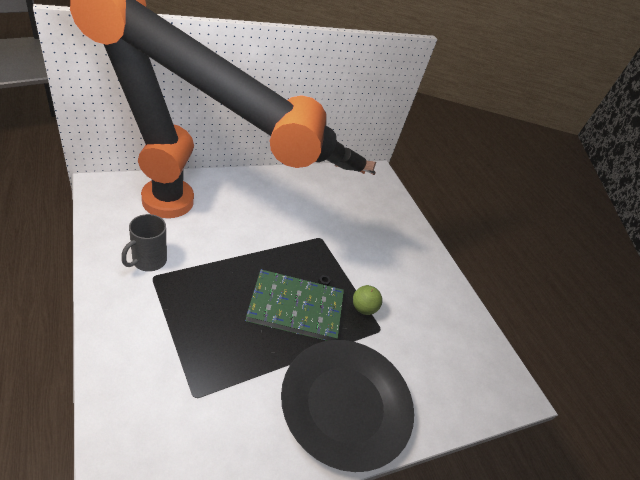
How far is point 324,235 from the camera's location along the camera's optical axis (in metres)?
1.252

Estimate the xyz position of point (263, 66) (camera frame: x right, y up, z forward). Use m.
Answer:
(-0.142, 0.437, 1.170)

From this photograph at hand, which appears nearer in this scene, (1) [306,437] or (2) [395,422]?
(1) [306,437]

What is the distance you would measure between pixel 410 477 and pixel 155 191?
1363 millimetres

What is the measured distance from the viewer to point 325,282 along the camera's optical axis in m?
1.116

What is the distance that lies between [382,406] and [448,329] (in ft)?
0.930

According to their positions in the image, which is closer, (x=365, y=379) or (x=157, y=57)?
(x=157, y=57)

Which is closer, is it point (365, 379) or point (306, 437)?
point (306, 437)

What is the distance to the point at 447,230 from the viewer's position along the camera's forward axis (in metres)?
2.757

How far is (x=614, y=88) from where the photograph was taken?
3.687 m

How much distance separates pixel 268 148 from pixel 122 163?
1.315ft

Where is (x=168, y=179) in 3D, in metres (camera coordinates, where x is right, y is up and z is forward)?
(-0.355, 0.142, 1.090)

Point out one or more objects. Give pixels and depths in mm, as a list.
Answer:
- book (296,306): 1043 mm
- plate (347,406): 922 mm

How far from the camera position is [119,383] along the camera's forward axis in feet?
2.828

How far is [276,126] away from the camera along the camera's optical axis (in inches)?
33.83

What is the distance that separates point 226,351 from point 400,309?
43.0 centimetres

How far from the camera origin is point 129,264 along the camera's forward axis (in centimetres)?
100.8

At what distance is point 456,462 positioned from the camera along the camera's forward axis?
1.790m
